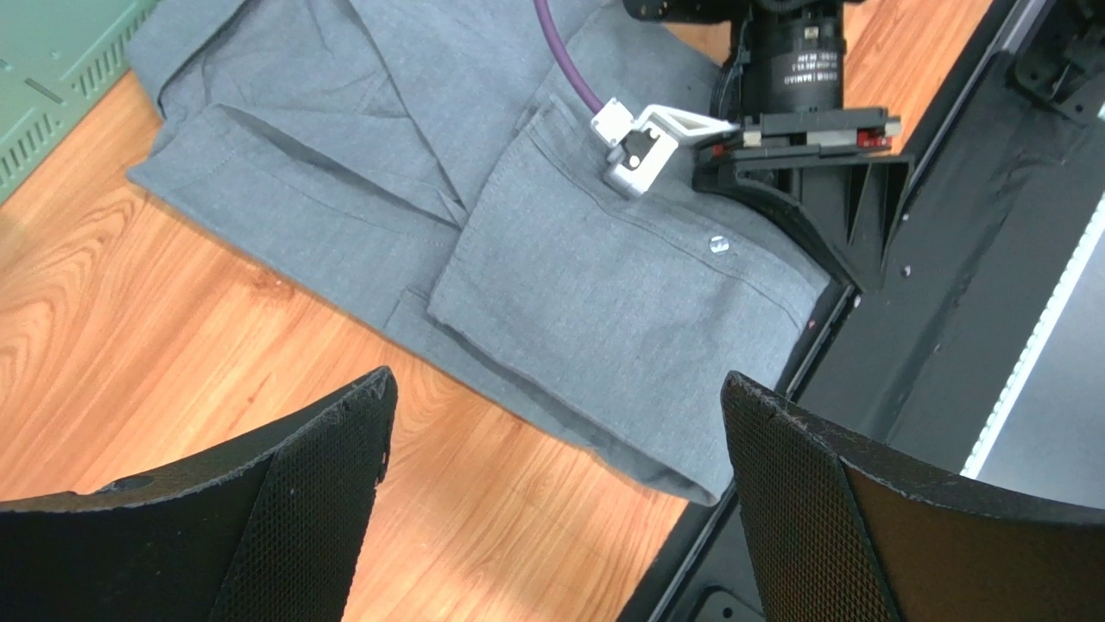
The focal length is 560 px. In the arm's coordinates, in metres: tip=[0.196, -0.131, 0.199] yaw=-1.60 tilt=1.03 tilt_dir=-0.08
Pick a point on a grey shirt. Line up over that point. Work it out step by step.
Grey shirt: pixel (584, 285)
Where the gripper would land: (534, 395)
Error right in the picture ≈ 0.029 m
Error up in the picture ≈ 0.067 m
Picture right, in the arm's axes = (cos(yaw), sin(yaw)) = (cos(-1.60), sin(-1.60)) = (-0.029, -1.000)
Picture up, in the arm's axes = (-sin(yaw), cos(yaw)) = (1.000, -0.029)
Move = error right · picture right + error up · picture up = 0.029 · (-0.029, -1.000) + 0.067 · (1.000, -0.029) = (0.066, -0.031) m
Goal = tip + move = (0.196, -0.131) + (0.066, -0.031) = (0.262, -0.162) m
Distance to move = √(0.066² + (-0.031)²) = 0.073 m
Already lined up (within 0.02 m)? 0.073 ≥ 0.02, so no
